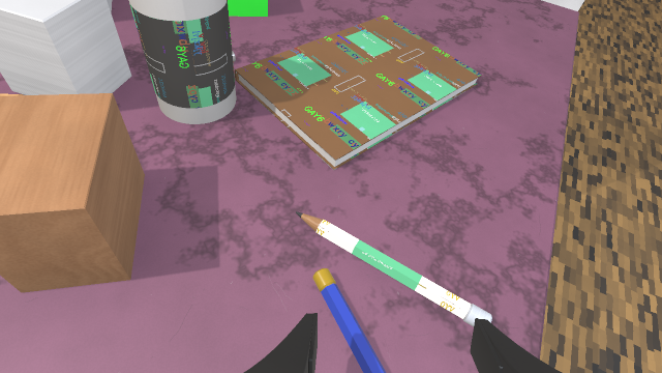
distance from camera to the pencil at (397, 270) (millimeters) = 215
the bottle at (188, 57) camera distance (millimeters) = 242
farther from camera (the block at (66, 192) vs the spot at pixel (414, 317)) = spot at pixel (414, 317)
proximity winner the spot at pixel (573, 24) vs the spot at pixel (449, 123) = spot at pixel (449, 123)
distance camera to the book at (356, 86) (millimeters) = 317
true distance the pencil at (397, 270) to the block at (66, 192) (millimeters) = 162
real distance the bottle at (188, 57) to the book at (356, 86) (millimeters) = 133
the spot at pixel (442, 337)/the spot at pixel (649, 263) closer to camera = spot at pixel (442, 337)
